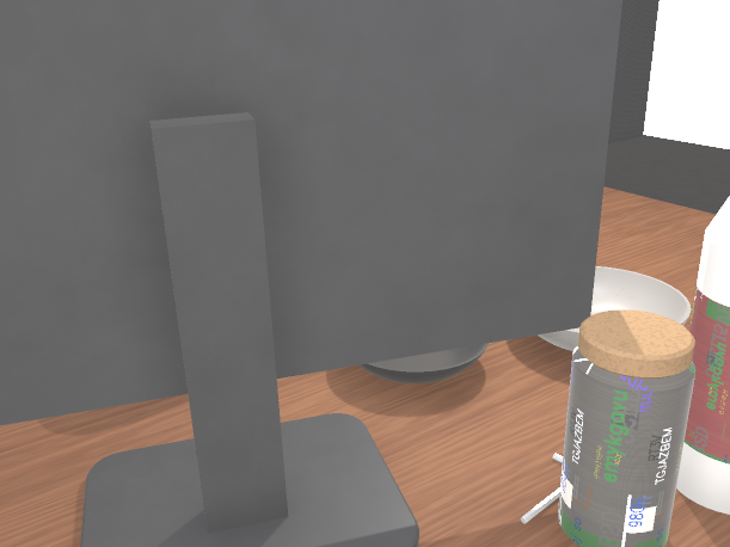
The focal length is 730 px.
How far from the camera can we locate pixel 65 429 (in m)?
0.62

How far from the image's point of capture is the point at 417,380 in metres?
0.64

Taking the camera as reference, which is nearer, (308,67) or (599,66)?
(308,67)

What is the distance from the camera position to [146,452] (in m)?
0.57

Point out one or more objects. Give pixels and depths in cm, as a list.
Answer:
- jar [625, 432]: 42.6 cm
- monitor [370, 189]: 45.6 cm

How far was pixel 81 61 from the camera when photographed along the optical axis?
1.253ft

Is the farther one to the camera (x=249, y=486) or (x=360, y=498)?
(x=360, y=498)

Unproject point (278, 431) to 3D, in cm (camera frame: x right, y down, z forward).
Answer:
(-5.6, 10.2, 46.9)

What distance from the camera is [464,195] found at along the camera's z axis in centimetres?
47.7

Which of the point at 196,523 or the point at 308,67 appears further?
the point at 196,523

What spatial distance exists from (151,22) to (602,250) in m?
0.74

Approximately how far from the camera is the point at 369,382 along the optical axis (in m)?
0.68

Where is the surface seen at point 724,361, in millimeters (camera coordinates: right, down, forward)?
(229, 56, 473)

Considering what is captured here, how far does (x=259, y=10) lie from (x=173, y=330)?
198mm

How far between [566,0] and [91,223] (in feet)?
1.03

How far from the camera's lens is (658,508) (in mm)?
449

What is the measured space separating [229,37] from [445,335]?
0.24 meters

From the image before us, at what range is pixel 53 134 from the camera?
391 mm
